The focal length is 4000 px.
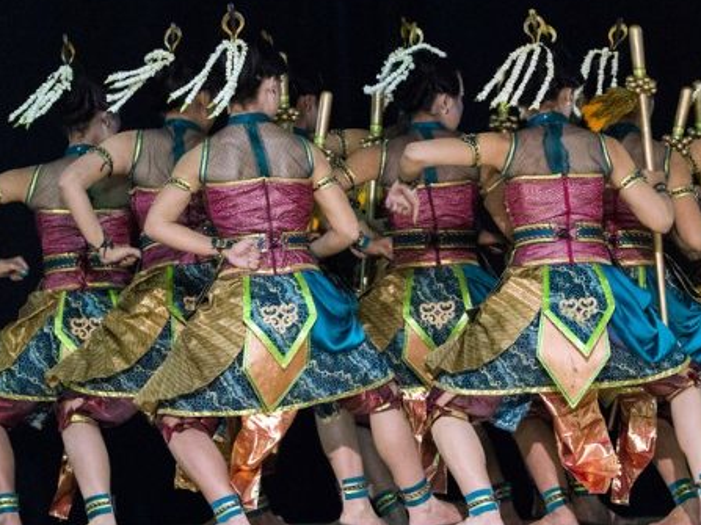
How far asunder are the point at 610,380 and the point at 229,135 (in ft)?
3.64

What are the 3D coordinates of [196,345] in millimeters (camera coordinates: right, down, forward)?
(-372, 201, 9677)

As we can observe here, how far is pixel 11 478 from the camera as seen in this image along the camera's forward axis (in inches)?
437

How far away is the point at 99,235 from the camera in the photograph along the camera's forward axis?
34.1ft

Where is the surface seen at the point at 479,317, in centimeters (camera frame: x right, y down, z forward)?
(32, 14, 985)

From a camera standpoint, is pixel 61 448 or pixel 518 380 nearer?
pixel 518 380

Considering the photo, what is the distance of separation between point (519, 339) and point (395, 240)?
129 centimetres

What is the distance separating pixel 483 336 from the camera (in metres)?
9.74

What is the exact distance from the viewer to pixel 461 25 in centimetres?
1316

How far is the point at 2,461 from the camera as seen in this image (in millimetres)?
11056

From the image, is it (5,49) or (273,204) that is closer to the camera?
(273,204)

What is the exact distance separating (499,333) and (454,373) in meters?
0.15

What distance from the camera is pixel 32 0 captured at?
501 inches

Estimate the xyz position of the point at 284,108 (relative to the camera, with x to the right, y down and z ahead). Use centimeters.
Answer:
(-18, -42, 1094)

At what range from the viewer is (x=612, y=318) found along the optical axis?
32.0ft

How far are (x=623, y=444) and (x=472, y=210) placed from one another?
76cm

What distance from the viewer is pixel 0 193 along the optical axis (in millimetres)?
11073

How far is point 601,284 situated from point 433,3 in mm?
3472

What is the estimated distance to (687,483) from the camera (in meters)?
10.8

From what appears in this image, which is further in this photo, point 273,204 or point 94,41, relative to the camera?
point 94,41

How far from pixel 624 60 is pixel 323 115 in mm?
2107
